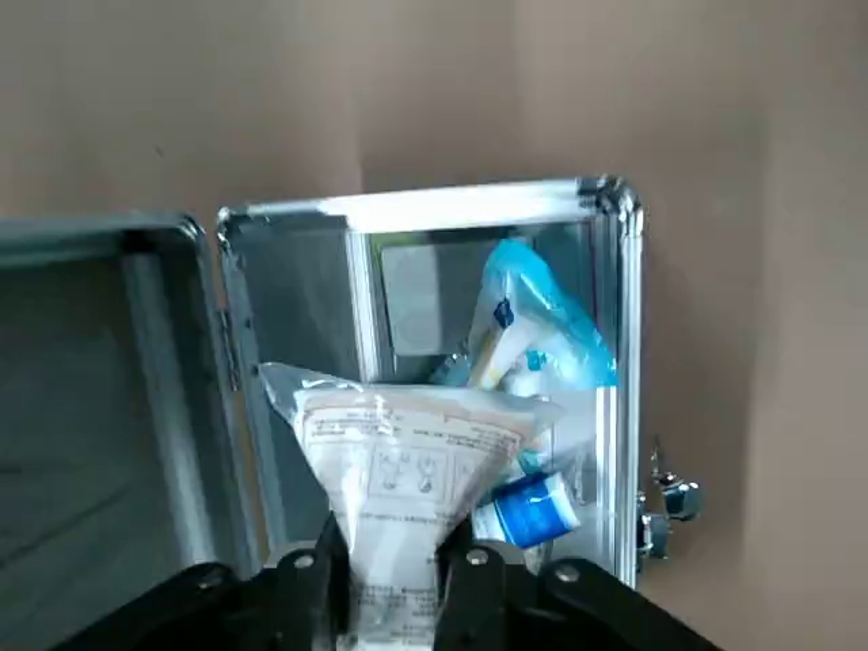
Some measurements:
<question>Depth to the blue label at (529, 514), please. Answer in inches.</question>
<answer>approx. 11.4 inches</answer>
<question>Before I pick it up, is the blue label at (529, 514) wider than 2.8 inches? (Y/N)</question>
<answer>N</answer>
